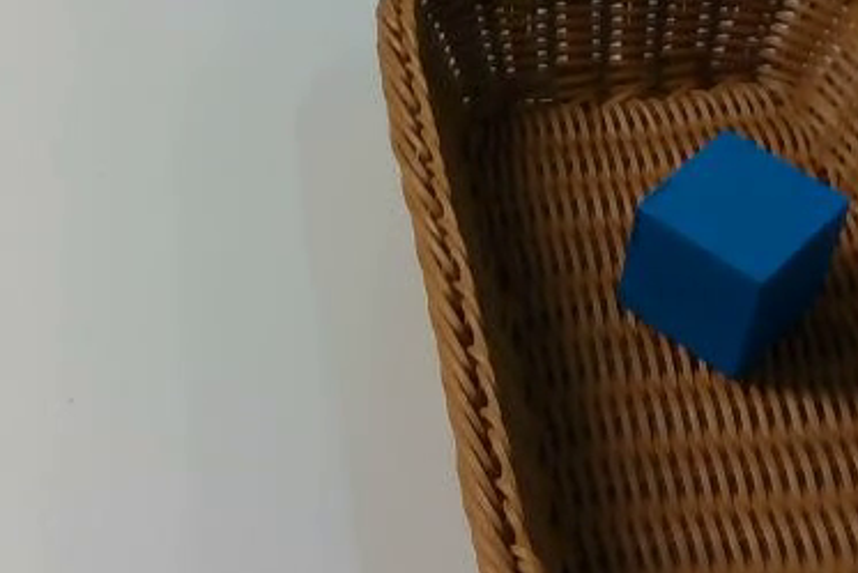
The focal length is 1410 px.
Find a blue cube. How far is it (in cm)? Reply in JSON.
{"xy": [732, 251], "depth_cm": 44.5}
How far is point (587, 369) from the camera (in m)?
0.483
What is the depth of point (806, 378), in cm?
47.6
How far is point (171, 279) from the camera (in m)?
0.525
